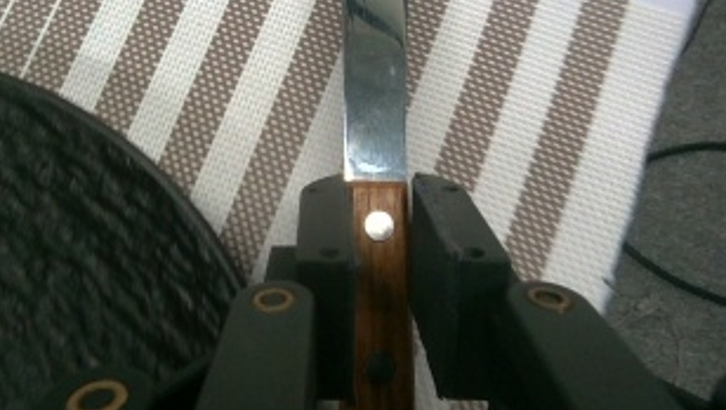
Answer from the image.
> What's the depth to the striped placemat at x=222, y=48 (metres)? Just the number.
0.135
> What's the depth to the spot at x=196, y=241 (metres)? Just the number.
0.106
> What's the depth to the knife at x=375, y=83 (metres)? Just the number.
0.097
